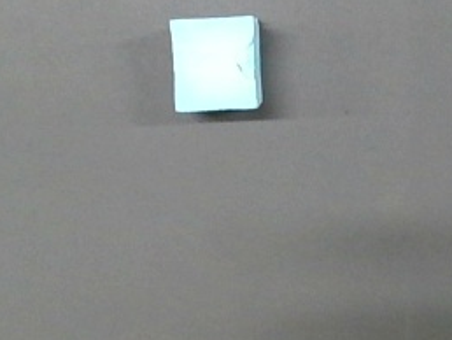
- check: width of the light blue cube < 10 centimetres?
= Yes.
- Say the depth of the light blue cube. Answer in cm. A rough figure will do.
= 46
